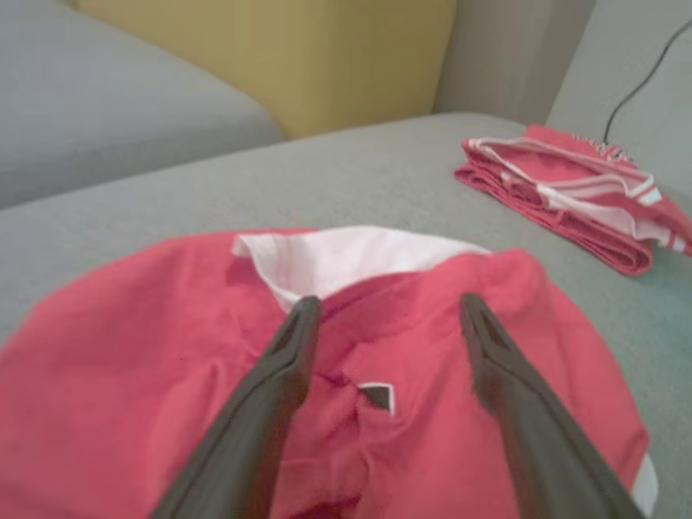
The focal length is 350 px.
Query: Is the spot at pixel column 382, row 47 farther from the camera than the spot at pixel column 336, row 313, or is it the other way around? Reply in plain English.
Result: For the spot at pixel column 382, row 47 versus the spot at pixel column 336, row 313, the deeper object is the spot at pixel column 382, row 47.
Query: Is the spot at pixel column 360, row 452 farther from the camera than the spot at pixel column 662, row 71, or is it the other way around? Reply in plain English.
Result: For the spot at pixel column 360, row 452 versus the spot at pixel column 662, row 71, the deeper object is the spot at pixel column 662, row 71.
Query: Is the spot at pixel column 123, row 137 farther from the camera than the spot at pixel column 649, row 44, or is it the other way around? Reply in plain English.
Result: For the spot at pixel column 123, row 137 versus the spot at pixel column 649, row 44, the deeper object is the spot at pixel column 649, row 44.
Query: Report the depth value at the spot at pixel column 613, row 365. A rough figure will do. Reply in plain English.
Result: In this image, the depth of the spot at pixel column 613, row 365 is roughly 0.11 m.
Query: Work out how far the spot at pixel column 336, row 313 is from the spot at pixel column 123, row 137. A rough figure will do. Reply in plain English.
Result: The spot at pixel column 336, row 313 and the spot at pixel column 123, row 137 sit about 0.43 m from each other.
